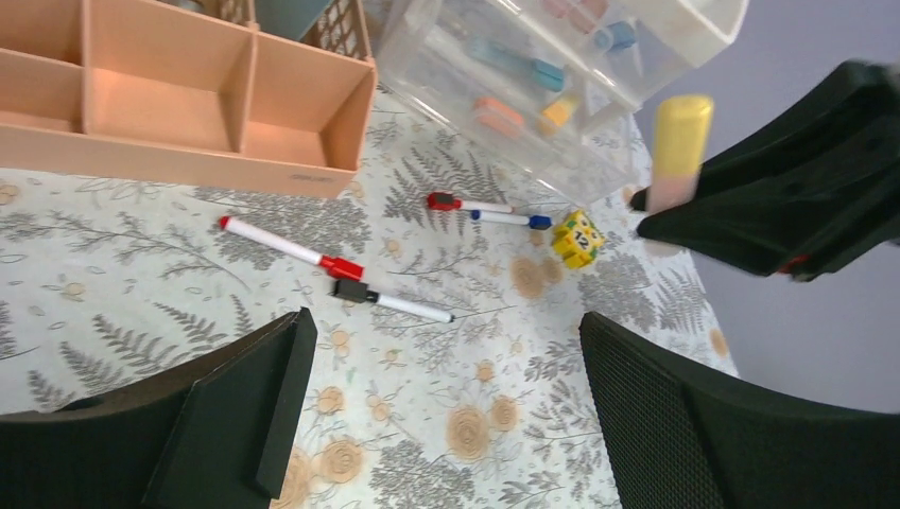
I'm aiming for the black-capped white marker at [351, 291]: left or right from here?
left
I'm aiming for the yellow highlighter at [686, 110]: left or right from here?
right
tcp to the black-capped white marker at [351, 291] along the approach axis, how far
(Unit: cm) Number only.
11.7
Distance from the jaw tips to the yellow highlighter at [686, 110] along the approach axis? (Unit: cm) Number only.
10.6
